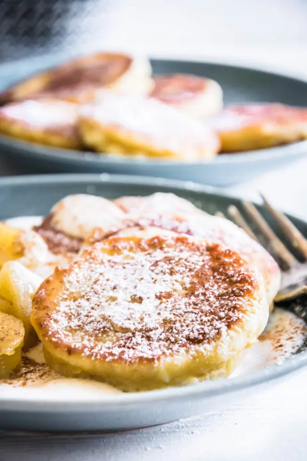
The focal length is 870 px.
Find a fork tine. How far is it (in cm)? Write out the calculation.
Position in the image: (270, 236)
Endpoints: (244, 201), (292, 266)
Apparent size = sqrt((292 - 244)**2 + (266 - 201)**2) = 81 px
Actual size ~ 3.5 cm
Depth = focal length * actual size / apparent size = 870 * 3.5 / 81 = 37.6 cm
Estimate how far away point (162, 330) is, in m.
0.287
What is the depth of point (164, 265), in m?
0.314
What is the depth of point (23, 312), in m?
0.308
